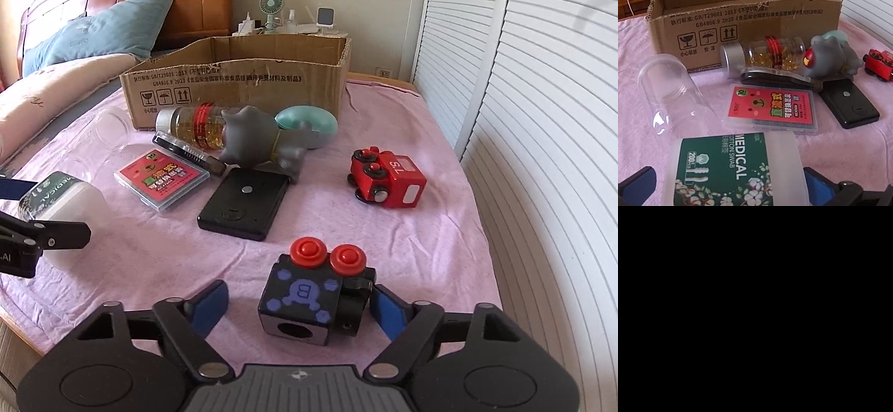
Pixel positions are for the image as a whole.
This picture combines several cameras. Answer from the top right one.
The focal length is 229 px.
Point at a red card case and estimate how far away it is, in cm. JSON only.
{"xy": [771, 105], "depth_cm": 21.2}
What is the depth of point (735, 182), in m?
0.12
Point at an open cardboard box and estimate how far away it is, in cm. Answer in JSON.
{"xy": [740, 10], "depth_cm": 23.3}
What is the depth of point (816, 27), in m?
0.27
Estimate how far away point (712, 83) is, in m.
0.26
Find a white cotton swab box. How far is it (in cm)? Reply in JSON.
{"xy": [736, 179], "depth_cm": 12.4}
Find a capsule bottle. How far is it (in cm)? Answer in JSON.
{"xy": [762, 52], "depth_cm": 23.3}
